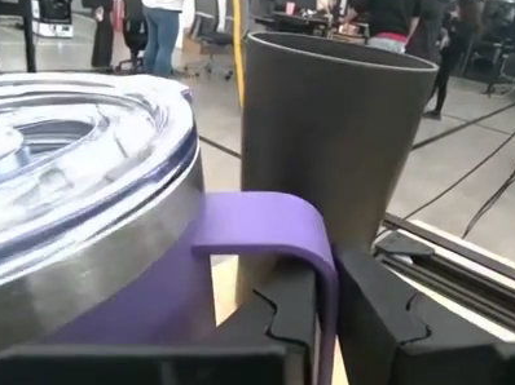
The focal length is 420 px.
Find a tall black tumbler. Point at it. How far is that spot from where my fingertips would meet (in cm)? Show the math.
Where the fingertips would meet: at (324, 260), depth ≈ 11.0 cm
Tall black tumbler: at (338, 93), depth ≈ 13.8 cm
Forward = object depth − fingertip depth = 13.8 − 11.0 = 2.8 cm
Right of the fingertips ≈ 0.7 cm
Down from the fingertips ≈ -5.0 cm
Total distance = √(forward² + right² + down²) = √(2.8² + 0.7² + (-5.0)²) = 5.8 cm
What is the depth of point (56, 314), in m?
0.07
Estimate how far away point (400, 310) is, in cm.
6.7
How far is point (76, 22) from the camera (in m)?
4.47
